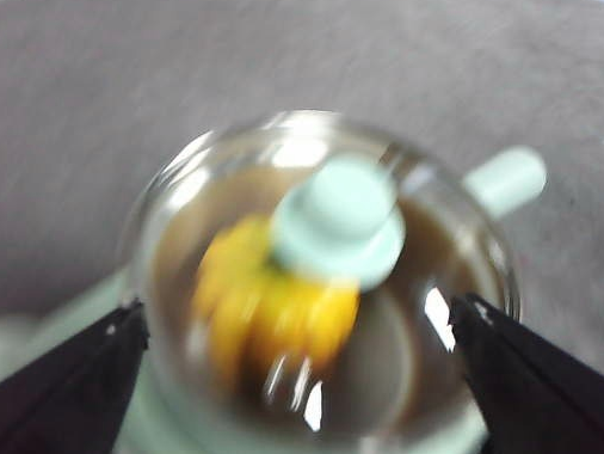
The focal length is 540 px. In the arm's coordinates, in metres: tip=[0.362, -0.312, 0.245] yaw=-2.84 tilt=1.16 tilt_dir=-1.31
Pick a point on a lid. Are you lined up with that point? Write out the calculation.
Lid: at (302, 350)
Going straight down, the gripper lands at: (285, 442)
Gap right in the image ≈ 0.006 m
Gap up in the image ≈ 0.033 m
Image right, in the arm's axes = (cos(yaw), sin(yaw)) = (cos(-2.84), sin(-2.84)) = (-0.955, -0.297)
Image up, in the arm's axes = (-sin(yaw), cos(yaw)) = (0.297, -0.955)
Move = gap right × image right + gap up × image up = 0.006 × (-0.955, -0.297) + 0.033 × (0.297, -0.955) = (0.004, -0.033) m
Goal = tip + move = (0.362, -0.312) + (0.004, -0.033) = (0.366, -0.345) m
Distance to move = √(0.004² + (-0.033)²) = 0.033 m
Lined up (within 0.02 m)? 0.033 ≥ 0.02, so no
